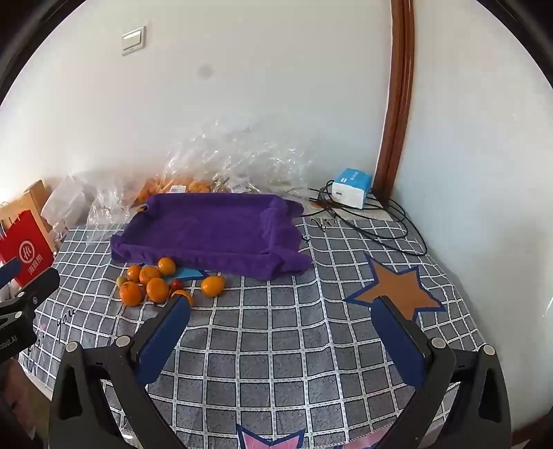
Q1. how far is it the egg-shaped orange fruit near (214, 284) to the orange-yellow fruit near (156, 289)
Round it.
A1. About 4 in

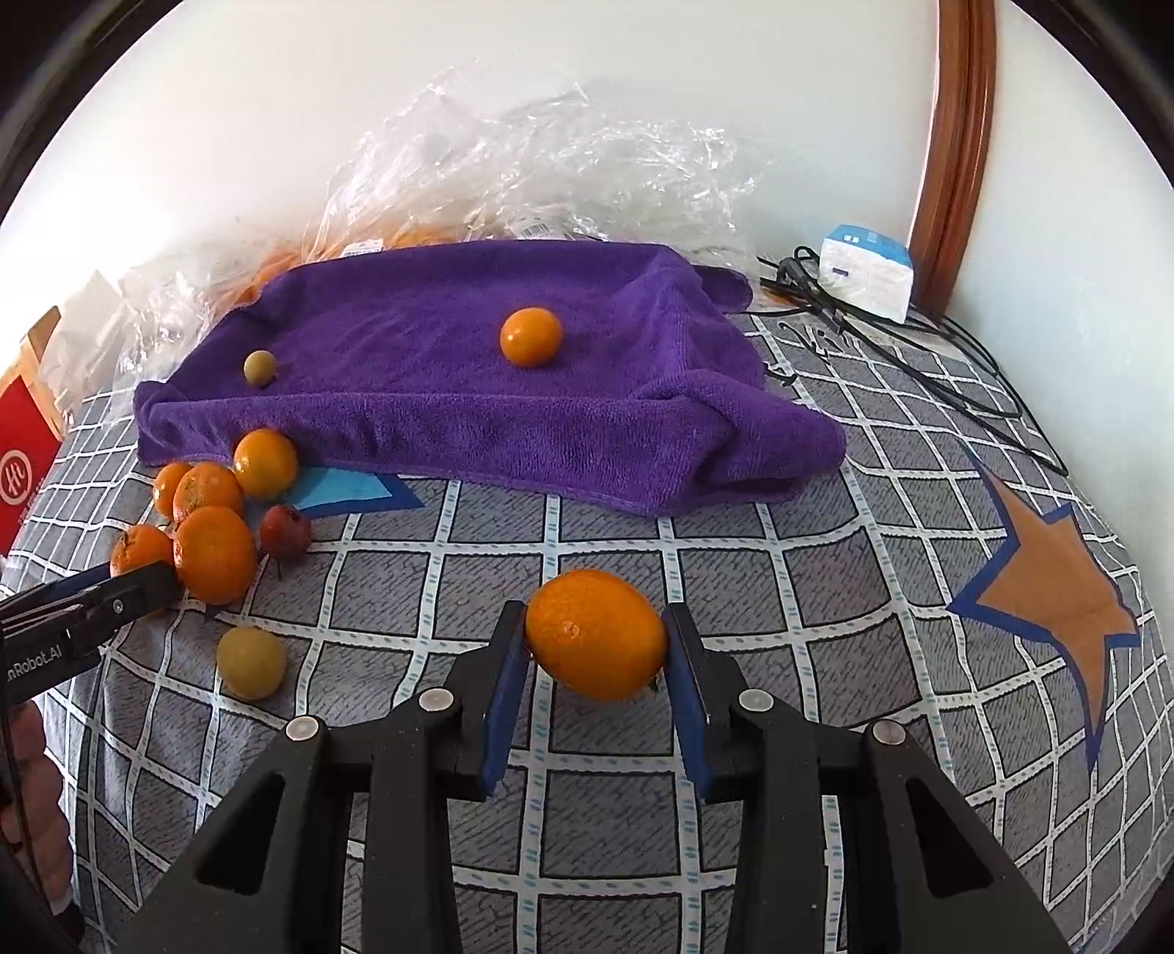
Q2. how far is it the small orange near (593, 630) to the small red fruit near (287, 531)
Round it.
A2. About 5 in

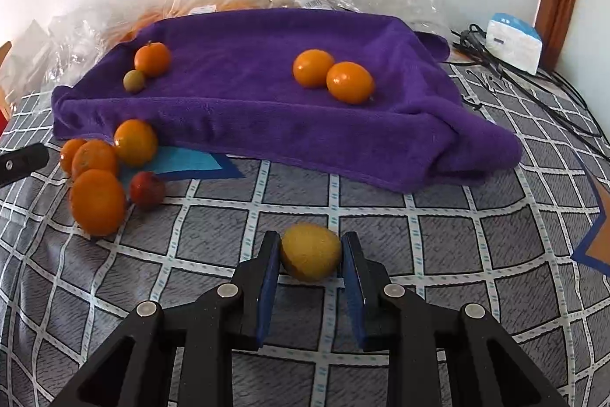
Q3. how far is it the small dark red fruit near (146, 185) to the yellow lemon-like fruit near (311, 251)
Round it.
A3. About 4 in

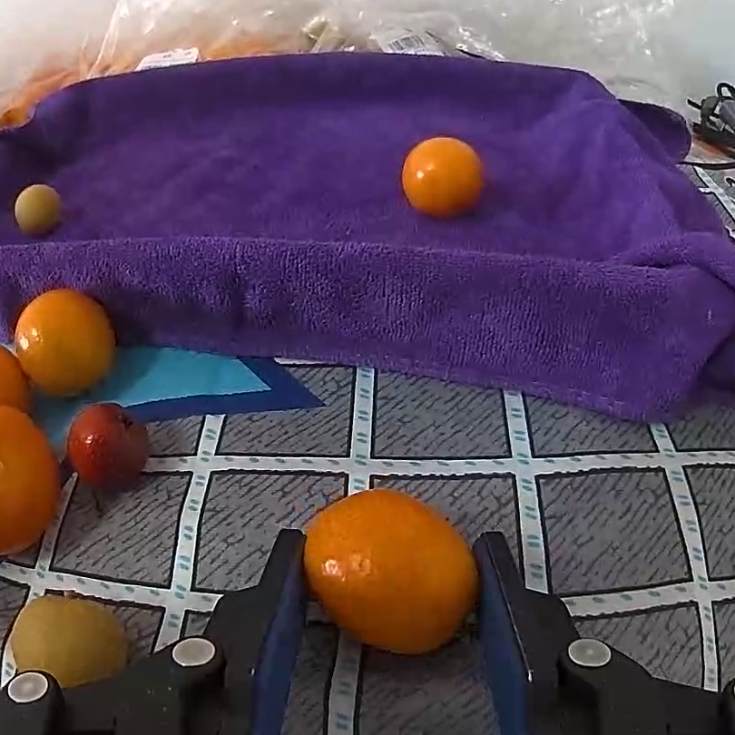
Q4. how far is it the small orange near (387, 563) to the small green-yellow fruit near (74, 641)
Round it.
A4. About 3 in

